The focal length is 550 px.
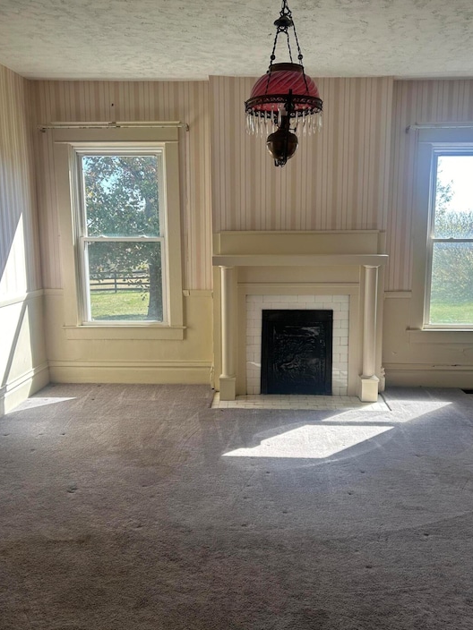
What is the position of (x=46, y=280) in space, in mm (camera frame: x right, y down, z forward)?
(-1780, -322, 5254)

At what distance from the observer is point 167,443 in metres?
3.83

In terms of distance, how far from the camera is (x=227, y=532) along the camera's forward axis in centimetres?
268

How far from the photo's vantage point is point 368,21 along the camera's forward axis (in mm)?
3427

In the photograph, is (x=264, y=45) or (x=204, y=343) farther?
(x=204, y=343)

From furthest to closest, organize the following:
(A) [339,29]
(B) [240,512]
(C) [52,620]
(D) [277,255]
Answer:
(D) [277,255] > (A) [339,29] > (B) [240,512] > (C) [52,620]

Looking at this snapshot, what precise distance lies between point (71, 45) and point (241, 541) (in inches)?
137

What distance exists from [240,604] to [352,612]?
1.43ft

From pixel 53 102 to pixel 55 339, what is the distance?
215cm

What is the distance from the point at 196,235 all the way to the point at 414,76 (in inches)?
90.6

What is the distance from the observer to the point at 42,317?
525 centimetres

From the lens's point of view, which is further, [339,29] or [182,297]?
[182,297]

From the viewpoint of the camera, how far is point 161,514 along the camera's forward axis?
9.40 feet

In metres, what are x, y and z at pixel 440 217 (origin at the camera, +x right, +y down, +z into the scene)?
(1.84, -0.88, 4.96)

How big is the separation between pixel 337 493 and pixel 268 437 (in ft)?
3.09

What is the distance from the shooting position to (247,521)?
2773mm

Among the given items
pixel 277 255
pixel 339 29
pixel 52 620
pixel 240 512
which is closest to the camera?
pixel 52 620

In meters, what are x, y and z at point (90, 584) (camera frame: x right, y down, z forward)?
(-0.60, 1.12, 2.30)

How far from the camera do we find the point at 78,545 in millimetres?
2591

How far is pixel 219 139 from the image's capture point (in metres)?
4.69

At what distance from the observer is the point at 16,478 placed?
3.33 meters

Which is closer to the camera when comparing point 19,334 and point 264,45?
point 264,45

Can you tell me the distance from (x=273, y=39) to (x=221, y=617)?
3.42 m
